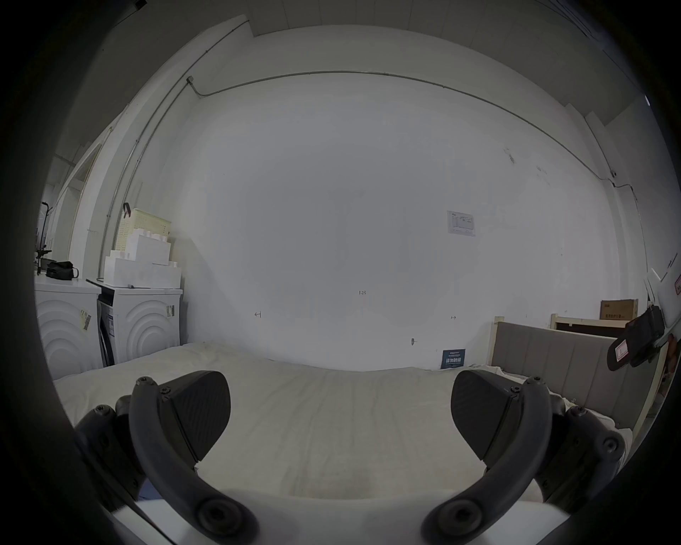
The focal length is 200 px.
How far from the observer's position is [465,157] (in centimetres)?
124.7

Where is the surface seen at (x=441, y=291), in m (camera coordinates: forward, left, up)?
(1.174, -0.635, -0.116)

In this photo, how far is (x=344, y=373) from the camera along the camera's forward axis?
3.335ft

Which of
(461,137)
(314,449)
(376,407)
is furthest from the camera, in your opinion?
(461,137)

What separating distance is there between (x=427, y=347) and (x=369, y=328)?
40.5 centimetres

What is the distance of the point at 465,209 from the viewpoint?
1.214 metres

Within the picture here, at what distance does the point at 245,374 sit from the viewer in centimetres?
81.9

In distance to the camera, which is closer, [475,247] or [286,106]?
[475,247]

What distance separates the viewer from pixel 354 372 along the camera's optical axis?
1049 millimetres

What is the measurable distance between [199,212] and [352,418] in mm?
1684

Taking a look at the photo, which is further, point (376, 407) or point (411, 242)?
point (411, 242)

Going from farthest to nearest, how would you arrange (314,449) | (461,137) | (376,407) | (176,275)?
(461,137) → (176,275) → (376,407) → (314,449)

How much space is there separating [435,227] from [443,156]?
62.7 centimetres

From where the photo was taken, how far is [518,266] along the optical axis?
115.6 cm

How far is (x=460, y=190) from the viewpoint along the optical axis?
122.7cm

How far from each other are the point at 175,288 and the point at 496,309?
228.5 centimetres

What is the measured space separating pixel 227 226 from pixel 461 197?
5.582ft

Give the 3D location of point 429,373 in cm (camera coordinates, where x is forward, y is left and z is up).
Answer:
(101.4, -52.0, -59.1)

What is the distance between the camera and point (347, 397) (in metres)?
0.749

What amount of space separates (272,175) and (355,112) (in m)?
0.882

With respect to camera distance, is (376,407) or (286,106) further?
(286,106)

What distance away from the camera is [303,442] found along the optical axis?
17.07 inches

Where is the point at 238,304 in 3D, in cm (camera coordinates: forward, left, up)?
(121.3, 68.2, -21.0)
